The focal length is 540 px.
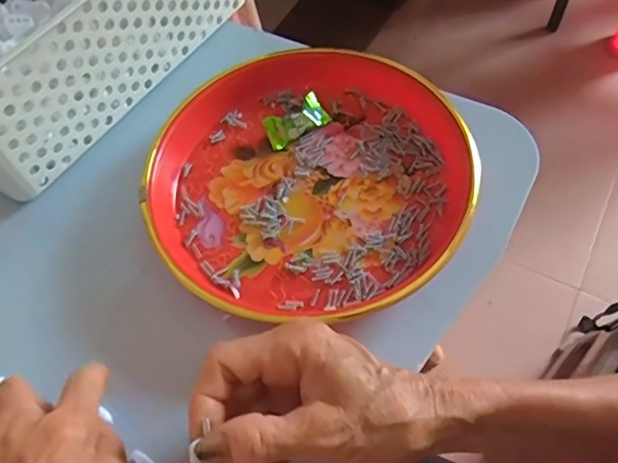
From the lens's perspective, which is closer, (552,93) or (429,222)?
(429,222)

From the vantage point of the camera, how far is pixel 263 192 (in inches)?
14.96

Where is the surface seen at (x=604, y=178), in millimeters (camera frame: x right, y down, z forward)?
(883, -159, 1603)

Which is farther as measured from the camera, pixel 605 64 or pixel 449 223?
pixel 605 64

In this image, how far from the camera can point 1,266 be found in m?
0.365

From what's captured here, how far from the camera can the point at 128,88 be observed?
417 millimetres

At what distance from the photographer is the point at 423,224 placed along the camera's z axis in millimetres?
355

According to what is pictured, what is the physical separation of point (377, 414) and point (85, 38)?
0.298 m

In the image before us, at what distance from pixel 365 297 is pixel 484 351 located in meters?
0.799

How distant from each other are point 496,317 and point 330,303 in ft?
2.763

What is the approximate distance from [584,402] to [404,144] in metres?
0.205

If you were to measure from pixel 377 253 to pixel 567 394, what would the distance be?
13.5 centimetres

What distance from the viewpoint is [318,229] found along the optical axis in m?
0.362

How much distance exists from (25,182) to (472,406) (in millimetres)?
324

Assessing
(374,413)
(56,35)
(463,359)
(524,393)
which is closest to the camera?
(374,413)

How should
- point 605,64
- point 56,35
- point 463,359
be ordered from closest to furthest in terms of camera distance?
point 56,35 < point 463,359 < point 605,64

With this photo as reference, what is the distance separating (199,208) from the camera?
0.378 m

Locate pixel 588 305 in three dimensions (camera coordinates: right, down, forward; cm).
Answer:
(56.7, 15.0, 108.8)

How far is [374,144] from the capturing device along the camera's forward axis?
1.287ft

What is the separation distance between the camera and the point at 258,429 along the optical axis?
23.8 centimetres

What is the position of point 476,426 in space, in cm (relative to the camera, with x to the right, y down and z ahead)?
(8.1, 9.5, 25.9)

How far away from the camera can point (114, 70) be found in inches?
15.53
